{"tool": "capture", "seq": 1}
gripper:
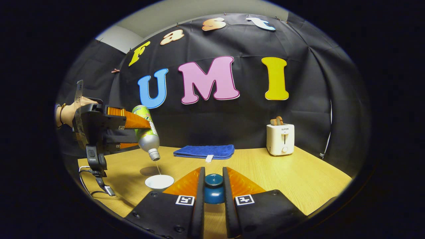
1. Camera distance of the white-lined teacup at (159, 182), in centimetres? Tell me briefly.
That's 21 centimeters.
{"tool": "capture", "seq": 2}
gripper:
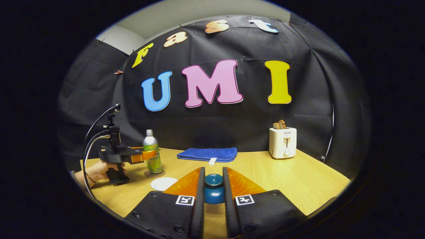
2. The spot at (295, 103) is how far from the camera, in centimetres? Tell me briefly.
Somewhere near 47 centimeters.
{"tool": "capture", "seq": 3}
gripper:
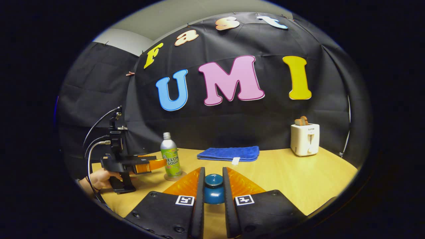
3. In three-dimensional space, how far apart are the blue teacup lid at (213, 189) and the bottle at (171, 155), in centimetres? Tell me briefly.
It comes to 30 centimeters.
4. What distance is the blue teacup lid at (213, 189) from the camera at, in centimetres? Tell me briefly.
Estimated at 10 centimeters.
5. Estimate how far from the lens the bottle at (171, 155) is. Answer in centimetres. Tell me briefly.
Approximately 35 centimeters.
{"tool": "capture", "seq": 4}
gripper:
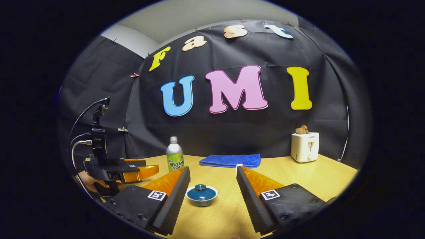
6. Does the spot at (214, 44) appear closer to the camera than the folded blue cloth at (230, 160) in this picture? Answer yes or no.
no
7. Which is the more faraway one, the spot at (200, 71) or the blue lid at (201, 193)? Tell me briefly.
Probably the spot at (200, 71).
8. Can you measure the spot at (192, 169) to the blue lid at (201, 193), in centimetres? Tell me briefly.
~36 centimeters
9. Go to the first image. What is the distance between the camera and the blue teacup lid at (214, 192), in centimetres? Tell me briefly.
About 9 centimeters.
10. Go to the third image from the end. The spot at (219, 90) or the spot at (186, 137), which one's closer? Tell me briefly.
It looks like the spot at (219, 90) is nearer.
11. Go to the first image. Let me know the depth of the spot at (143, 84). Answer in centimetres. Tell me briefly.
Estimated at 76 centimeters.
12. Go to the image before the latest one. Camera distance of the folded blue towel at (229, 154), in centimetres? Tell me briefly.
Somewhere near 59 centimeters.
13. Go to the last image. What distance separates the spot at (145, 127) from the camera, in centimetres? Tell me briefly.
Roughly 103 centimeters from the viewpoint.
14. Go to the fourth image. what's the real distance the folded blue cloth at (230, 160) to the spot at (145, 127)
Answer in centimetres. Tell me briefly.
Close to 99 centimeters.
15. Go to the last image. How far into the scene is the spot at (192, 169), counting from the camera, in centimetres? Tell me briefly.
That's 53 centimeters.
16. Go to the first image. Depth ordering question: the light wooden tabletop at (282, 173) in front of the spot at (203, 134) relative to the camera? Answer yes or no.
yes
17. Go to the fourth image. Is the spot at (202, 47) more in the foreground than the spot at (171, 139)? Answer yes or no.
no
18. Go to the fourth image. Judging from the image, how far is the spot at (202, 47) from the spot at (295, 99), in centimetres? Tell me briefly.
My estimate is 88 centimeters.
